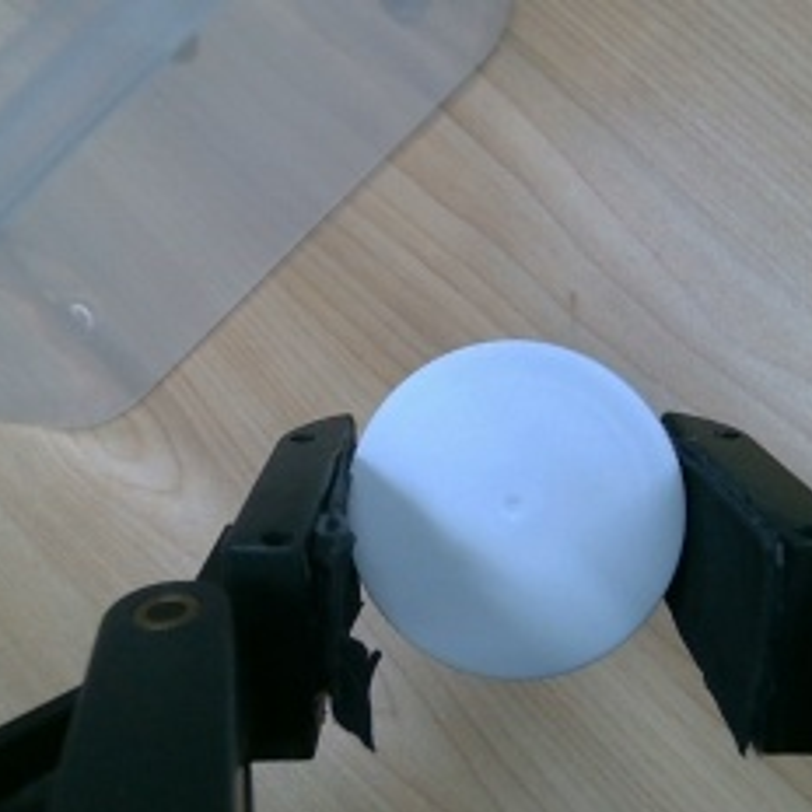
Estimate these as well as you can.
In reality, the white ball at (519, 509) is 35 mm wide.
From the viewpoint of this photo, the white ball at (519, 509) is 79 mm away.
